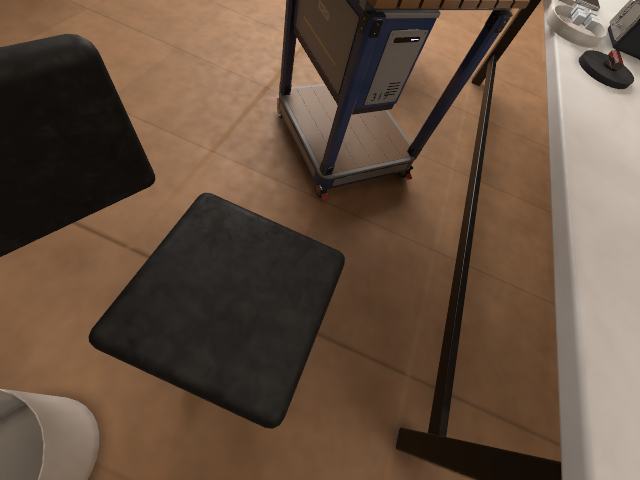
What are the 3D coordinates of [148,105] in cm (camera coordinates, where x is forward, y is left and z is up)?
(151.4, 88.7, 69.5)

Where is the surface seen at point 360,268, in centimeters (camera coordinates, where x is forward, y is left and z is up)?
(130.7, -18.1, -12.7)

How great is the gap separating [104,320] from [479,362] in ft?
4.27

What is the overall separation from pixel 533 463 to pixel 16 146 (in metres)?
1.04

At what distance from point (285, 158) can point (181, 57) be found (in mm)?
941

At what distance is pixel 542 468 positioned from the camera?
0.51 meters

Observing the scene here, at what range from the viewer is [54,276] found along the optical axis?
1057 millimetres

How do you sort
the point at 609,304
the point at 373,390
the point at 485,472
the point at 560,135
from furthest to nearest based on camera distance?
the point at 373,390
the point at 560,135
the point at 485,472
the point at 609,304

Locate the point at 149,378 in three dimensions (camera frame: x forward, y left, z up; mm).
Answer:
(969, 564, -458)

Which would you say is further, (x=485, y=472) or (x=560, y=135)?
(x=560, y=135)

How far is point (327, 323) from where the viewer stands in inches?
45.85

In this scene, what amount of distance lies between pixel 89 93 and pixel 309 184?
1033 millimetres

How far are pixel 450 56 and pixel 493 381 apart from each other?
237.4 cm

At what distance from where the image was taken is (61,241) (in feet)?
3.67

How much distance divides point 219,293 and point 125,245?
28.98 inches

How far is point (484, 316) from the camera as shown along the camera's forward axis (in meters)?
1.31

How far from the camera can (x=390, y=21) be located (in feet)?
2.65

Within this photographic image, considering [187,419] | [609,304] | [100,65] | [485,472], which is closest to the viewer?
[100,65]

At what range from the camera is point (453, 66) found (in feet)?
7.48

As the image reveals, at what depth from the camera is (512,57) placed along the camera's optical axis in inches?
100.06

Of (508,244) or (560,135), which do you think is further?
(508,244)

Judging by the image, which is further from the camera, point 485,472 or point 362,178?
point 362,178

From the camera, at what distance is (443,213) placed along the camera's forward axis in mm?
1552
